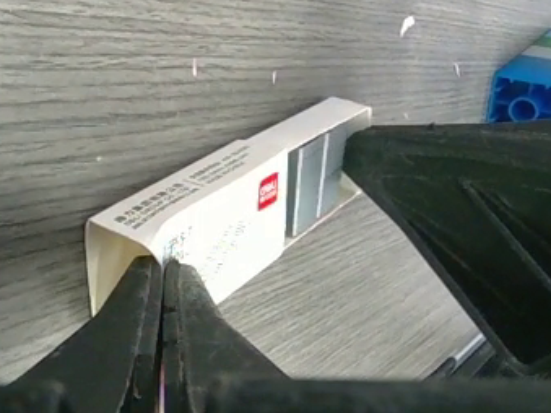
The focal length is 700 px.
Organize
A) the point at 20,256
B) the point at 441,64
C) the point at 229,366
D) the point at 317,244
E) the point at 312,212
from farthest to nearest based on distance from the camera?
the point at 441,64, the point at 317,244, the point at 312,212, the point at 20,256, the point at 229,366

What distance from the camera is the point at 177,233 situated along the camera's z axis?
5.67 inches

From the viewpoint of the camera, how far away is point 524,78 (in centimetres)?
35.2

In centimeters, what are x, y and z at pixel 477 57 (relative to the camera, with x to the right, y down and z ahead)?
(8.8, -6.6, 32.5)

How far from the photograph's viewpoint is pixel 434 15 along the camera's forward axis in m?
0.270

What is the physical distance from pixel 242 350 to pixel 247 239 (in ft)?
0.256

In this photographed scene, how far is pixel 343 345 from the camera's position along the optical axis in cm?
29.2

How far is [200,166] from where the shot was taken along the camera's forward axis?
0.166 m

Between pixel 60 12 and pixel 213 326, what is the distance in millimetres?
62

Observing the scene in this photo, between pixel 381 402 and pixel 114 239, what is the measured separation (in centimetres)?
11.0

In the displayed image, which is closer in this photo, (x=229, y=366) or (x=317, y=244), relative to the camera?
(x=229, y=366)

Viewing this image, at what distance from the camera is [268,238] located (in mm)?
181

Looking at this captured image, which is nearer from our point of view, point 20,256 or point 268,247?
point 20,256

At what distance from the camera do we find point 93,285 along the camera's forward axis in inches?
5.73

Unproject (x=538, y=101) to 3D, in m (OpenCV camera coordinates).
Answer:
(0.122, -0.050, 0.351)

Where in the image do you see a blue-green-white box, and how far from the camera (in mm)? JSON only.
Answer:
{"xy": [546, 80], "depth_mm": 351}

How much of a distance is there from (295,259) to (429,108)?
3.99 inches

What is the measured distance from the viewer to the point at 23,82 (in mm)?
118
